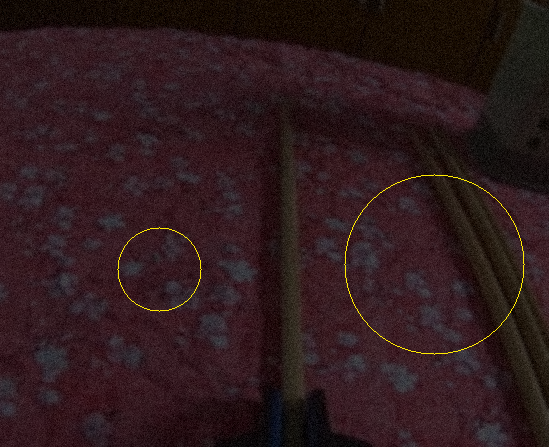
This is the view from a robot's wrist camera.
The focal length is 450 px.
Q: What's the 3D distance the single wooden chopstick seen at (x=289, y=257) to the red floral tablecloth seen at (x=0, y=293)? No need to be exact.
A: They're about 11 centimetres apart.
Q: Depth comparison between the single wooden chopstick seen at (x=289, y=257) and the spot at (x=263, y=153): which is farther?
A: Looks like the spot at (x=263, y=153).
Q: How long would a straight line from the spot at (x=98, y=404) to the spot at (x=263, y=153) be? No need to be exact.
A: Looks like 15 centimetres.
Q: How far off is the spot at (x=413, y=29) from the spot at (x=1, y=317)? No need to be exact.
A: Best guess: 139 centimetres.
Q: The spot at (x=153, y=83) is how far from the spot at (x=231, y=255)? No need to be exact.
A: roughly 16 centimetres
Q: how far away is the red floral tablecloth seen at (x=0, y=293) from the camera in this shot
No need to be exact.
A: It's 14 centimetres away.
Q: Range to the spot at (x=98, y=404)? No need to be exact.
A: About 12 centimetres.
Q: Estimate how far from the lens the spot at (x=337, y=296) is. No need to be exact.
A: Close to 16 centimetres.
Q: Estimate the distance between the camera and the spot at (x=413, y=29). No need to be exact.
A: About 125 centimetres.
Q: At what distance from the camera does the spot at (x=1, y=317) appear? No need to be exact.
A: Close to 13 centimetres.
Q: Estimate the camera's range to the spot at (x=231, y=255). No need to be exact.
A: Roughly 17 centimetres from the viewpoint.
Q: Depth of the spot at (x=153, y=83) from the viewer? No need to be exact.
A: 27 centimetres.
